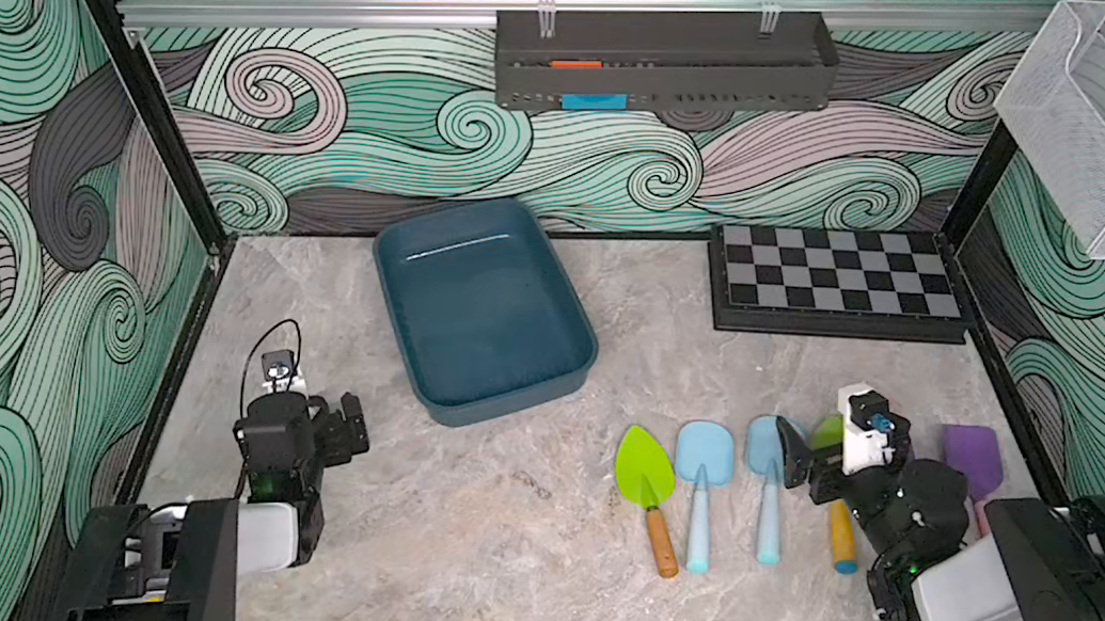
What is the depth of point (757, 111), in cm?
111.2
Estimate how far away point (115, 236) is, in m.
1.013
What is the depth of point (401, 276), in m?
1.175
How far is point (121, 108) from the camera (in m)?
1.024
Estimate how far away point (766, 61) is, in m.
0.964
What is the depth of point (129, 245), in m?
1.039
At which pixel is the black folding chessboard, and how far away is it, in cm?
(821, 282), 112.5 cm
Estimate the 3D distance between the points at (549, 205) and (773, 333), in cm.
39.4
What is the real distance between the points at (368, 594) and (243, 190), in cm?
66.5
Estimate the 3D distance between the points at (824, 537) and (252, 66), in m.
0.949
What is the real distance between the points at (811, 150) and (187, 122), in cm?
91.8
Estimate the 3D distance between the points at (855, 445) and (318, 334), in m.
0.730
